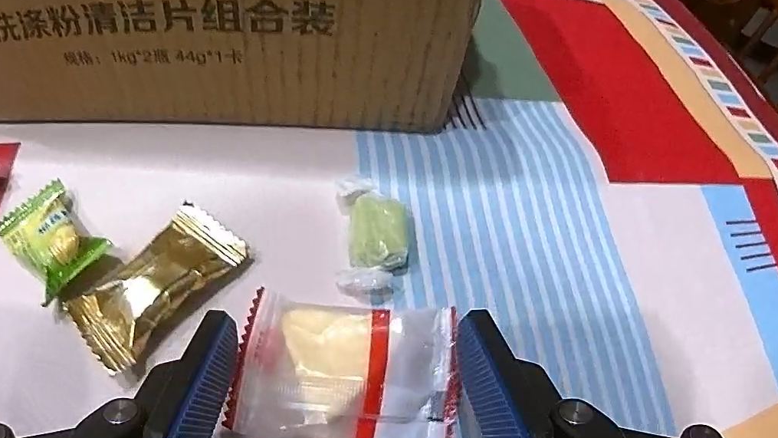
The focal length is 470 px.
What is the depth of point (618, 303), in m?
0.14
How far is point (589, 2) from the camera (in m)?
0.30
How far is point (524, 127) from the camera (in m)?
0.20
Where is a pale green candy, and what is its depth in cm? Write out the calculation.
Pixel: (375, 219)
Opposite edges: (349, 231), (408, 231)
Size in the image = 408 - 349 = 59 px
Physical size ~ 1.9 cm
Distance = focal length * physical size / size in the image = 470 * 1.9 / 59 = 15.1 cm
